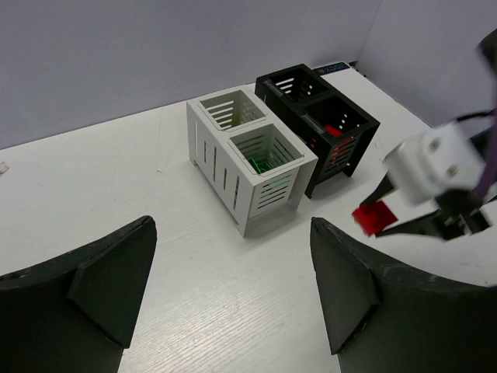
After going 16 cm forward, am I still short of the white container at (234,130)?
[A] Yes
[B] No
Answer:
[A] Yes
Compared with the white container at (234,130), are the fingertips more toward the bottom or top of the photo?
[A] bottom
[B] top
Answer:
[A] bottom
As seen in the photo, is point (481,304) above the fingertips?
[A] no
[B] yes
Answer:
[A] no
